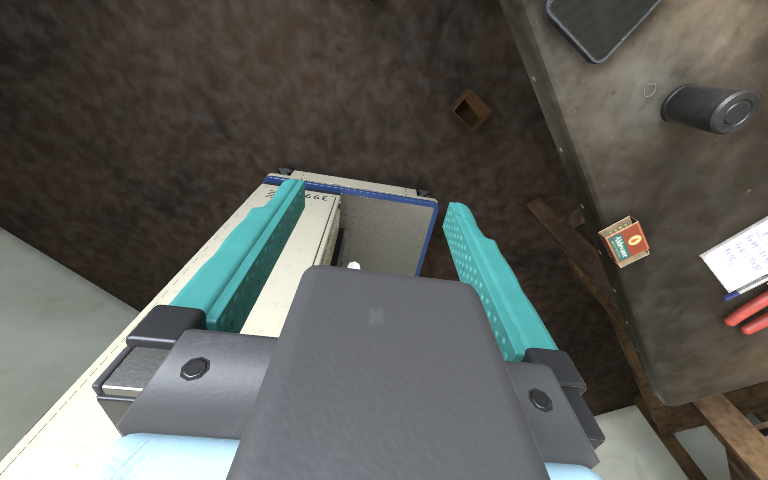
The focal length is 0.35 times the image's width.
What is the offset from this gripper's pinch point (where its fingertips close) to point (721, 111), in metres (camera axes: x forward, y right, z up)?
(0.072, 0.281, 0.085)

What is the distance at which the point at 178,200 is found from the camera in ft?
3.821

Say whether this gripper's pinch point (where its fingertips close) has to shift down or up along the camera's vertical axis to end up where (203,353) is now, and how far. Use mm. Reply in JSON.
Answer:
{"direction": "down", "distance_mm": 42}

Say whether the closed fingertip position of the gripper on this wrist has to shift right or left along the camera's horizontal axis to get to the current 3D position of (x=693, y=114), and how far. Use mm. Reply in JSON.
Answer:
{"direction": "right", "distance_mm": 278}

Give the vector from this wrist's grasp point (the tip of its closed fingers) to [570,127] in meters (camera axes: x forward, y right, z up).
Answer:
(0.133, 0.196, 0.096)

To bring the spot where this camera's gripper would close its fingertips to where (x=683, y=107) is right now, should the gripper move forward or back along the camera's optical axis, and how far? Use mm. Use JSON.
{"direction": "forward", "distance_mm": 99}

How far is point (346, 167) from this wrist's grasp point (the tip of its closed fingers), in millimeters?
967

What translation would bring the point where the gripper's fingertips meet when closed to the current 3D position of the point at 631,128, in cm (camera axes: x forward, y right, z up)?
(13.3, 25.9, 9.5)

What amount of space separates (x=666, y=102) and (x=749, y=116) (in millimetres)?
59

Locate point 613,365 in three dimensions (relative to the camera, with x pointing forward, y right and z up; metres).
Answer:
(1.746, 1.374, -0.751)

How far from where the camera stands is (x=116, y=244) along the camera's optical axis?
1.279 metres

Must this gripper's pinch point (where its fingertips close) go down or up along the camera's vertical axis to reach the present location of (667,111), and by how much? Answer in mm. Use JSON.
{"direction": "up", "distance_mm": 104}

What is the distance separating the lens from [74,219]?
121.2 centimetres

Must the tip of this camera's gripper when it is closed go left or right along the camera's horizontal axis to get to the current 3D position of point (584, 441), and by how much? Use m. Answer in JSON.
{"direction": "right", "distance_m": 0.041}

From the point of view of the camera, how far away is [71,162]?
42.59 inches

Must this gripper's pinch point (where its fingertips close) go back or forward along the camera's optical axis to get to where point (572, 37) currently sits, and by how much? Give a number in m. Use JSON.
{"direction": "forward", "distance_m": 0.083}

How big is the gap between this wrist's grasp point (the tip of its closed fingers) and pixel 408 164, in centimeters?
95.9

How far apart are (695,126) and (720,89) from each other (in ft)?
0.098

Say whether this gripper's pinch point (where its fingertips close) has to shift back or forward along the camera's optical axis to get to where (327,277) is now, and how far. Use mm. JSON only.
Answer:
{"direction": "back", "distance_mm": 120}

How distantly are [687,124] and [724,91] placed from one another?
0.032 m
